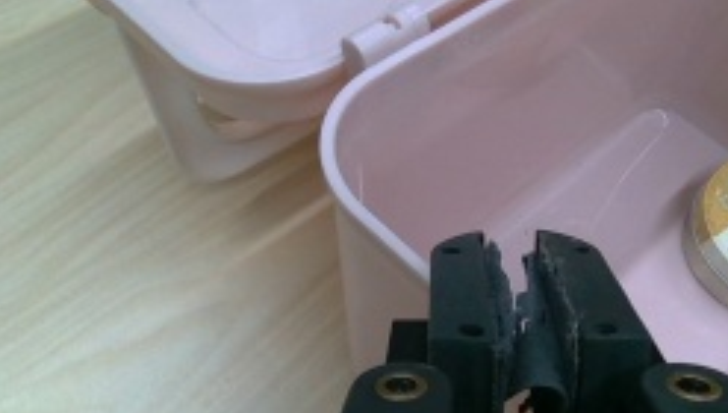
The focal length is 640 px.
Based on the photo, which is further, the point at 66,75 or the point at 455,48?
the point at 66,75

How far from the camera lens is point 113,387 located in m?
0.232

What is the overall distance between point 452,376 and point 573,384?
0.015 m

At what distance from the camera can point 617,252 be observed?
0.259 metres

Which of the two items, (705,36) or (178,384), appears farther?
(705,36)

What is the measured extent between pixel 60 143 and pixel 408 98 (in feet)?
0.639

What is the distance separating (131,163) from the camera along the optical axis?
286mm

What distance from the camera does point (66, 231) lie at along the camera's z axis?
268mm

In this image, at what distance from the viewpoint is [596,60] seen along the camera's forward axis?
0.727 feet

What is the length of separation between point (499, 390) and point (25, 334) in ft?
0.709

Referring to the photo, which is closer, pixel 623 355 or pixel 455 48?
pixel 623 355

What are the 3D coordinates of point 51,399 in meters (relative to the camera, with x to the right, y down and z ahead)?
(-0.105, 0.066, 0.230)

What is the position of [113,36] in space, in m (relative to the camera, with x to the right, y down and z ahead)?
(-0.116, -0.079, 0.328)

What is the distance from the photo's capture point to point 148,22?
0.165 metres

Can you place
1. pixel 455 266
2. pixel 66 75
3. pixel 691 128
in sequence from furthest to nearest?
pixel 66 75 > pixel 691 128 > pixel 455 266

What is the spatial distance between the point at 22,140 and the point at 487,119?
0.205 metres

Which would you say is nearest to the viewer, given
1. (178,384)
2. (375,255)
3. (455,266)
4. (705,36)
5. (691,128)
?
(455,266)

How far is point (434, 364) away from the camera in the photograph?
78 mm

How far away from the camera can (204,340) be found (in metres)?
0.241

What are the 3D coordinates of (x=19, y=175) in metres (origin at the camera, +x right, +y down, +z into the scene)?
(-0.138, -0.012, 0.283)

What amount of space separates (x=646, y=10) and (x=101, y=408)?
235mm

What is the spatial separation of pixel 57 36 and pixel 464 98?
0.233 m

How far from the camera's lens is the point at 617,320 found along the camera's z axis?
0.078 metres
